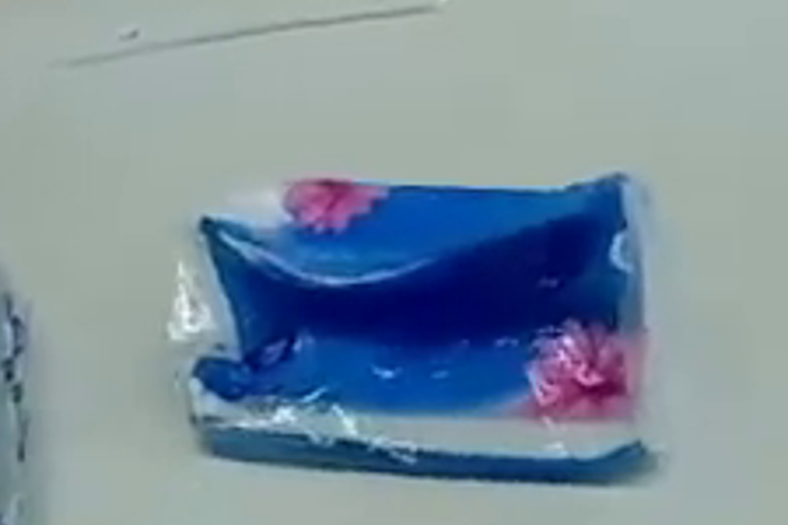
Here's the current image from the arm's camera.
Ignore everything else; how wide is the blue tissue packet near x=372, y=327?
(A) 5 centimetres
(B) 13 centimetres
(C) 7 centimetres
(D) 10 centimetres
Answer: B
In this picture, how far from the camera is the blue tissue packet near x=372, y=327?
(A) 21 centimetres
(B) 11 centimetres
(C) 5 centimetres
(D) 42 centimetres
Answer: A
